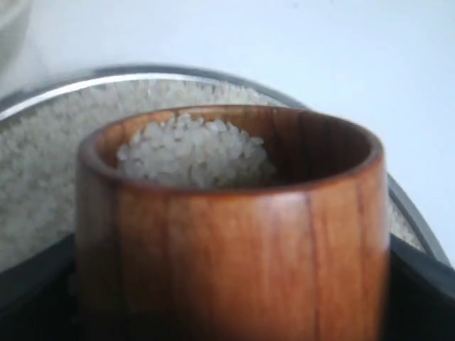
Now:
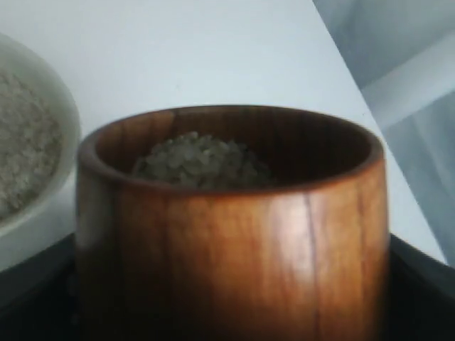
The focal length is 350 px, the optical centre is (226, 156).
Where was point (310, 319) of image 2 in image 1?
moved
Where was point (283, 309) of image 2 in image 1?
moved
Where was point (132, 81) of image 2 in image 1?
out of view
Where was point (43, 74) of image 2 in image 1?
out of view
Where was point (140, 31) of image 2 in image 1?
out of view
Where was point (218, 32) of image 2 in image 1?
out of view
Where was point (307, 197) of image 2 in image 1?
moved
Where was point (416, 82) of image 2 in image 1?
out of view
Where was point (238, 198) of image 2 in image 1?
moved
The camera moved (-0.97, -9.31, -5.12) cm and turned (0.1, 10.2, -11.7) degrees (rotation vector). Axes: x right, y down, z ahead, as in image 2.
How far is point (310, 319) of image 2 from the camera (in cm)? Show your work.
Same point in image 1: it moved, so can't triangulate
Depth ≈ 6.6 cm
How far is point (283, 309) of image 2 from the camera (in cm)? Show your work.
Same point in image 1: it moved, so can't triangulate
Depth ≈ 6.4 cm
